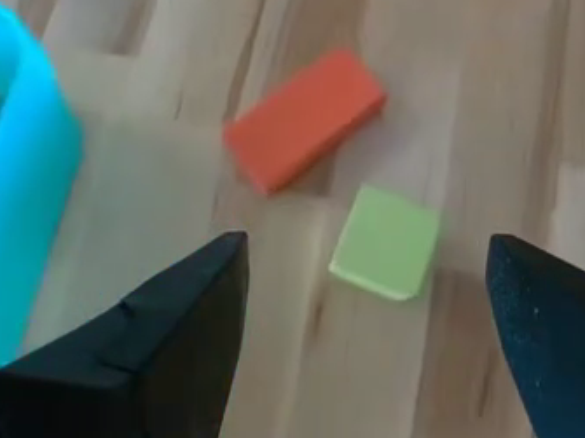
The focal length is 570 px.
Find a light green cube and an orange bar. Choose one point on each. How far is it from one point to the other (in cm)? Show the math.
Light green cube: at (386, 239), depth ≈ 19.0 cm
Orange bar: at (320, 105), depth ≈ 21.8 cm
Gap in the image plane ≈ 5.3 cm
Depth gap = 21.8 - 19.0 = 2.8 cm
Total distance = sqrt(gap in the image plane^2 + depth gap^2) = sqrt(5.3^2 + 2.8^2) = 6.0 cm
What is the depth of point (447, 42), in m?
0.243
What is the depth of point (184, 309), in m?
0.072
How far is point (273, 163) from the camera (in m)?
0.213
